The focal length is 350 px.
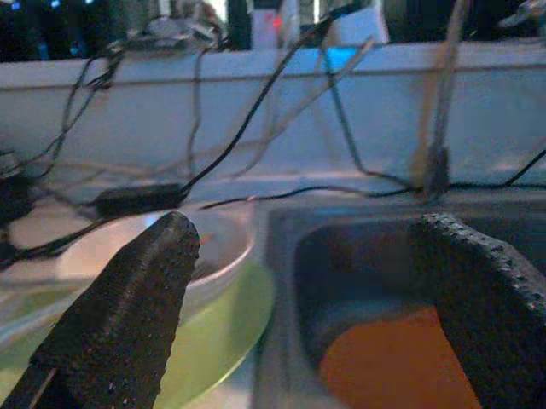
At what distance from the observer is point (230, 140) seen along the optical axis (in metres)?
0.54

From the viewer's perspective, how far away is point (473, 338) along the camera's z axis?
0.07 m

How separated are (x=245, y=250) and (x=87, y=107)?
408 mm

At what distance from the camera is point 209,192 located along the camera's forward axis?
0.57m

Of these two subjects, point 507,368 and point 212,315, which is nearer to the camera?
point 507,368

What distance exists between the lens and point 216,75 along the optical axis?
0.51 m

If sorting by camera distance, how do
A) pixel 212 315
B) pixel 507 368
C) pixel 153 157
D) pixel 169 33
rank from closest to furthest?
pixel 507 368 < pixel 212 315 < pixel 169 33 < pixel 153 157

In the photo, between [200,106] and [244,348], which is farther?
[200,106]

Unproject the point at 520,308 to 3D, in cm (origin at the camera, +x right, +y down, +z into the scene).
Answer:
(4.3, 1.8, 6.1)

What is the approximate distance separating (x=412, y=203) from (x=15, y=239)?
1.927ft

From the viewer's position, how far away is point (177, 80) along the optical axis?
1.677 ft

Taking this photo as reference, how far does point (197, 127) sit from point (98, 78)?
0.484ft

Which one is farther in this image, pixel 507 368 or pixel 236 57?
pixel 236 57

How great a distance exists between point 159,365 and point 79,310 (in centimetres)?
2.4

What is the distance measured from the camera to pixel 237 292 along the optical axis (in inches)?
13.22

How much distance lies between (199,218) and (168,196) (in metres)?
0.20

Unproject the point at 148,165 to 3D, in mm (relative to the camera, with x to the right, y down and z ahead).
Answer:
(-210, -64, 565)

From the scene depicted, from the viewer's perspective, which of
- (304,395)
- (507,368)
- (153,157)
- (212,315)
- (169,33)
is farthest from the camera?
(153,157)

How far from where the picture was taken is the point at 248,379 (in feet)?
0.81

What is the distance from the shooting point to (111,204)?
532 millimetres

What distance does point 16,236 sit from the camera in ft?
1.60

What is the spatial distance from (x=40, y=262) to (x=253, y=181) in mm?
315

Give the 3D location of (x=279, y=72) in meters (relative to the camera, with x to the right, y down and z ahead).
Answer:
(0.005, -0.185, 0.481)
